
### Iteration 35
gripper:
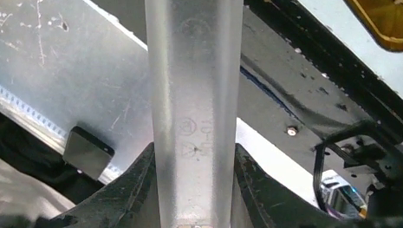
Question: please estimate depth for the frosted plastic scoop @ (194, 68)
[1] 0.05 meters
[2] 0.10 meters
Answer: [2]

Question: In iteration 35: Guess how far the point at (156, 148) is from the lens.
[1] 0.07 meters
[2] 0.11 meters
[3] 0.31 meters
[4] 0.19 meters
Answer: [2]

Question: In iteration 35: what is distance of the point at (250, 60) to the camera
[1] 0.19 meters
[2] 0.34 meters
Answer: [2]


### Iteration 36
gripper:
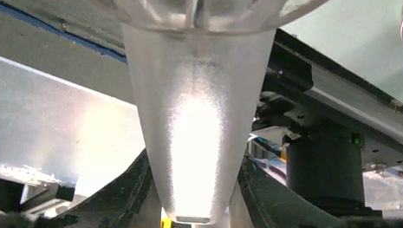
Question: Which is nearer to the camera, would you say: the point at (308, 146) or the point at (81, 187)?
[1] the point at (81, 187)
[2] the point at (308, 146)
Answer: [2]


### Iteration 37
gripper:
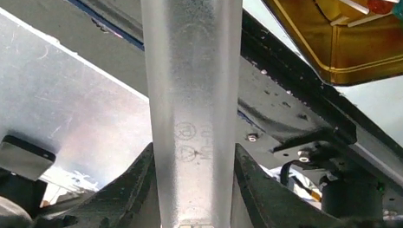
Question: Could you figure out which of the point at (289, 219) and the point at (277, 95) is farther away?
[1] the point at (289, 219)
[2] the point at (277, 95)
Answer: [2]

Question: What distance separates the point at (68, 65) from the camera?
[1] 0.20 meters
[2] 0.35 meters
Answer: [2]

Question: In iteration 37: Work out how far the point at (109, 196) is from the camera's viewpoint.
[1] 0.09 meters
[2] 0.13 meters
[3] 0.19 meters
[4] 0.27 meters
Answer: [1]

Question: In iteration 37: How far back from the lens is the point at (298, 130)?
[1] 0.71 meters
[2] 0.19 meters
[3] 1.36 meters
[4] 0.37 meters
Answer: [4]


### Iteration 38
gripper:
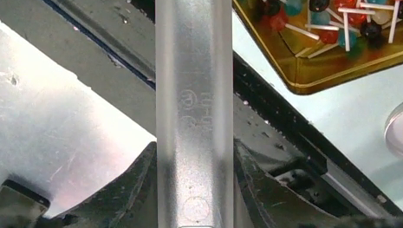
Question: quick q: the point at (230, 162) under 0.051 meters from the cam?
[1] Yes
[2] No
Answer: [2]

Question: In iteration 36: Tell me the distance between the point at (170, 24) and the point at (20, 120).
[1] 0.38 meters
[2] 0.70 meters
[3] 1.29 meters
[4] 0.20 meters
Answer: [1]


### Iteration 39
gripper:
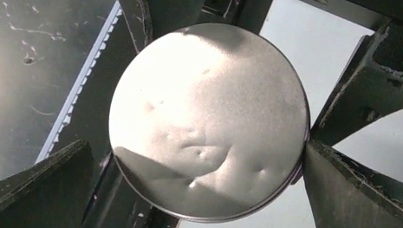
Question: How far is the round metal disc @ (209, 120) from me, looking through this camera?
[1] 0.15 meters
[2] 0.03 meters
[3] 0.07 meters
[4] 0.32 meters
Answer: [1]

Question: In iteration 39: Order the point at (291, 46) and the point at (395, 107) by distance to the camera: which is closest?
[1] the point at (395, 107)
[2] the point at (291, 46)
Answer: [1]

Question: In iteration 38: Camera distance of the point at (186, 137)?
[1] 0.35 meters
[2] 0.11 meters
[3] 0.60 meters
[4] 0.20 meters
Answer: [2]

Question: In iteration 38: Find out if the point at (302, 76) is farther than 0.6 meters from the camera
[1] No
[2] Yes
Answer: [1]

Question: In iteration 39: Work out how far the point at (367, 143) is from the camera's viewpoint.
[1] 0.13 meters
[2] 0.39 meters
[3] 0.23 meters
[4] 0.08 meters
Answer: [2]

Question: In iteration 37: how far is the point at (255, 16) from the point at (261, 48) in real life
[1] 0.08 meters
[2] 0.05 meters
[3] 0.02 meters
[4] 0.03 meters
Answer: [2]

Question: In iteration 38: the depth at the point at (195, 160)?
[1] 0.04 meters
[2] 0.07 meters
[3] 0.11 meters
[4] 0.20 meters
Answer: [3]

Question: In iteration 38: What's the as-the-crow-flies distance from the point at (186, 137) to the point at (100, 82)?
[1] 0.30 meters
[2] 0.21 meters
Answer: [1]

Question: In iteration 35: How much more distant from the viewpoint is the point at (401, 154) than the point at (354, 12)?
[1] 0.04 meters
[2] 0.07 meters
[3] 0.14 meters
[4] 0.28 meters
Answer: [3]

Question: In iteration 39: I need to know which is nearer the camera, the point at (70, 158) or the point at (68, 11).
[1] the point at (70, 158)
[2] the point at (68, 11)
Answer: [1]

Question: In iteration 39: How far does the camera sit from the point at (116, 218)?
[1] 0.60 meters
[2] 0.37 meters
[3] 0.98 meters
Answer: [2]

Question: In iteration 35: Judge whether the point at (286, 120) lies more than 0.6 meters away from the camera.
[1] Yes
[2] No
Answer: [2]

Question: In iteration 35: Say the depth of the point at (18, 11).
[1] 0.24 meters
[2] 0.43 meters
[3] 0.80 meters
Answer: [2]

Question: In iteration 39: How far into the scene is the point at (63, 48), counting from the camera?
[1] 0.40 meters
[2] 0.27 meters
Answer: [1]

